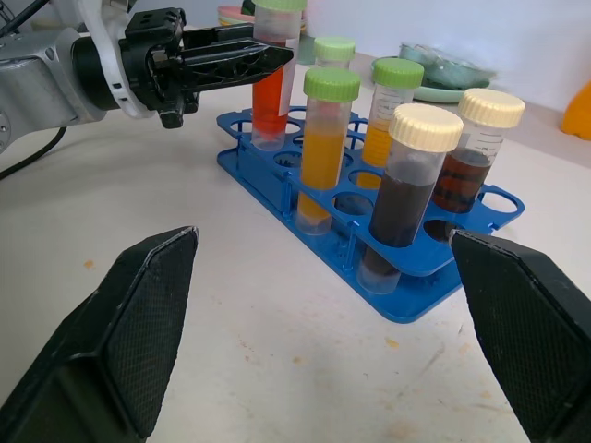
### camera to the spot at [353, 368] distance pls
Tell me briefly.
I'd estimate 0.198 meters.

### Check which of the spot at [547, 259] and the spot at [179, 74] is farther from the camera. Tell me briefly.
I'd go with the spot at [179, 74].

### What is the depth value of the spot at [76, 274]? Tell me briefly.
About 0.236 meters from the camera.

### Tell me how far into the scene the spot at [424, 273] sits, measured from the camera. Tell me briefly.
Around 0.196 meters.

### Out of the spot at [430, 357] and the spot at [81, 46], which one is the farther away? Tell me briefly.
Looks like the spot at [81, 46].

